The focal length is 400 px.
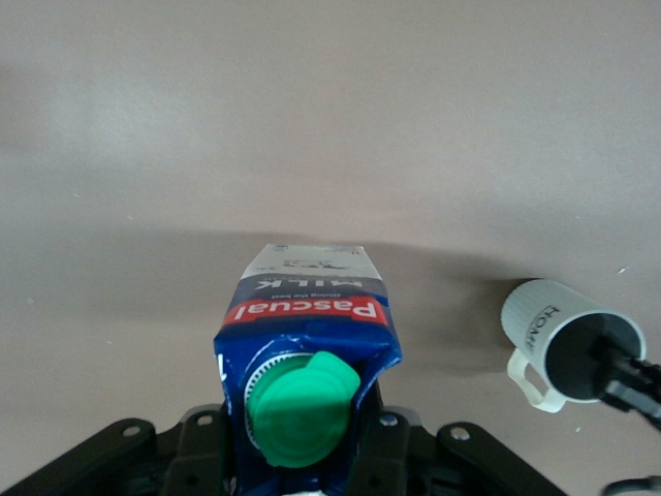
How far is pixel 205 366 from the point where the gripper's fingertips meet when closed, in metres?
0.28

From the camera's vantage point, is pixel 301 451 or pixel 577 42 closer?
pixel 301 451

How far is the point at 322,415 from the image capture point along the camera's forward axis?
0.12 meters

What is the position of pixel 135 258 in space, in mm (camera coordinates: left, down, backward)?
(193, 6, -389)

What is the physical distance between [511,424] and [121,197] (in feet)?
1.55

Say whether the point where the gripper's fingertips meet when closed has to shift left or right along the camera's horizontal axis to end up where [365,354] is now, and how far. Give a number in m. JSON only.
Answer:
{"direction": "right", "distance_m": 0.020}

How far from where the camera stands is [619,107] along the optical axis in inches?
14.78

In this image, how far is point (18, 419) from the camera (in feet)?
1.38

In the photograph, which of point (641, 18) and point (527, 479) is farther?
point (641, 18)

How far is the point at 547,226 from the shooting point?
39.7cm

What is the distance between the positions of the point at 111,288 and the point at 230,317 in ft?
1.04

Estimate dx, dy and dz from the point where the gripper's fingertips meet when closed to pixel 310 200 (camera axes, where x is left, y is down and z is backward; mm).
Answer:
(12, -111, -219)

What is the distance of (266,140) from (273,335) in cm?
28.2

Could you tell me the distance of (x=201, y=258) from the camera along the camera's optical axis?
39.2cm

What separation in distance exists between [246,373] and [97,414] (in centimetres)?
39.7

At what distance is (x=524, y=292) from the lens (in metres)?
0.39

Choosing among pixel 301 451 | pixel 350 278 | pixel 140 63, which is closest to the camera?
pixel 301 451

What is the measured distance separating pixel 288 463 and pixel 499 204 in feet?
1.12

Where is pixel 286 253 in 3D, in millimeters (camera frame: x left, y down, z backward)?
(27, 1, -229)

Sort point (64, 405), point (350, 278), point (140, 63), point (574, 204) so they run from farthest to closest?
point (64, 405) > point (574, 204) > point (140, 63) > point (350, 278)

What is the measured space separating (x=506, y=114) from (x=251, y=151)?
24.1 cm

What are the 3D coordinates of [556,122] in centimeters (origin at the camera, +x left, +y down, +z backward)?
(-21.1, -12.3, -37.6)

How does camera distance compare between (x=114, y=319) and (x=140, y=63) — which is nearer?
(x=140, y=63)

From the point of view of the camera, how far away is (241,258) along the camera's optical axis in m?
0.39

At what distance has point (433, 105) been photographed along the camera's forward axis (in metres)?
0.37

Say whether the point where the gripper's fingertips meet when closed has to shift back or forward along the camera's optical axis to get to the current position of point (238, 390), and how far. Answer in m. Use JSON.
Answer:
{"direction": "back", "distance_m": 0.041}

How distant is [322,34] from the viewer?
1.161ft
